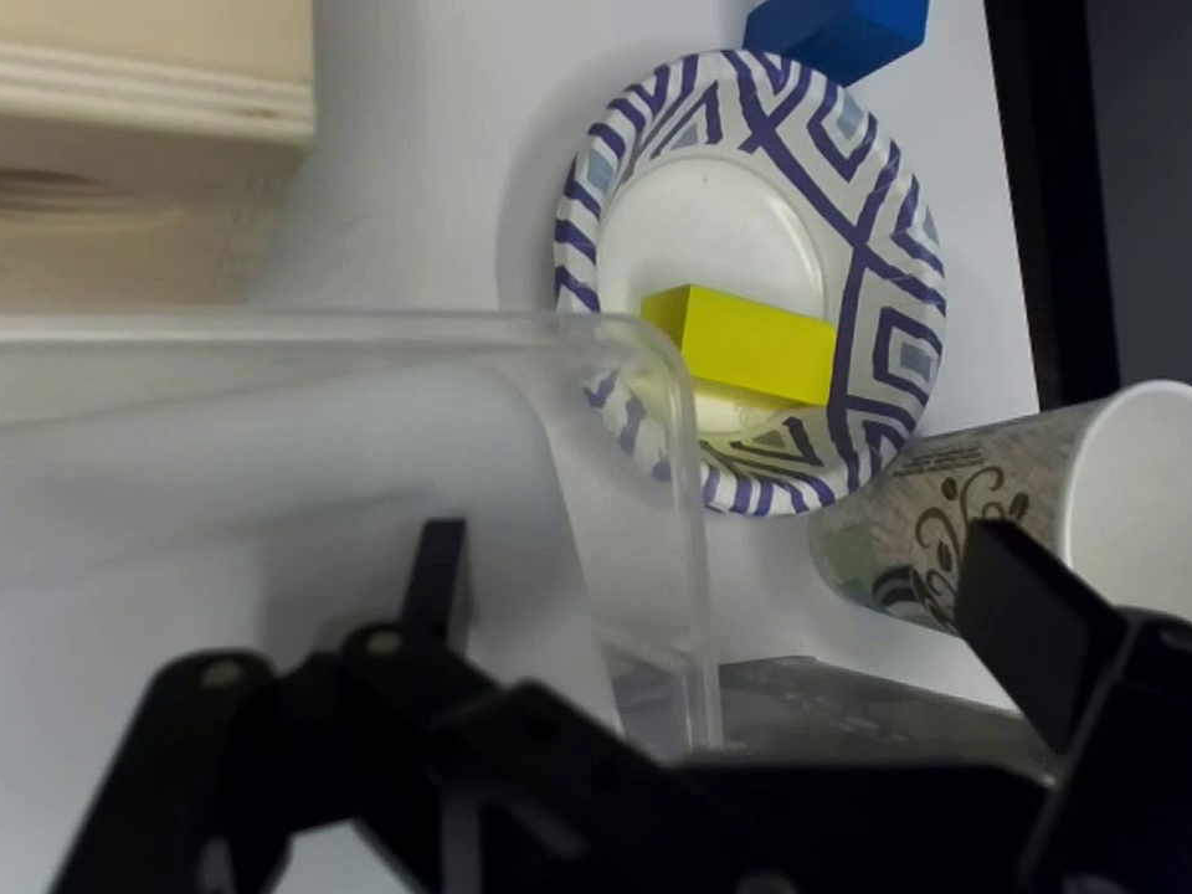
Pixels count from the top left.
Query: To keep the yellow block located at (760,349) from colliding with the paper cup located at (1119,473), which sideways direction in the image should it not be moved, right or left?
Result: right
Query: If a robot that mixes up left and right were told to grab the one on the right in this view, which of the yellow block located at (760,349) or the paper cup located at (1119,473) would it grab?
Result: the yellow block
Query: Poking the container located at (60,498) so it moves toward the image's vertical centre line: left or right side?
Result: left
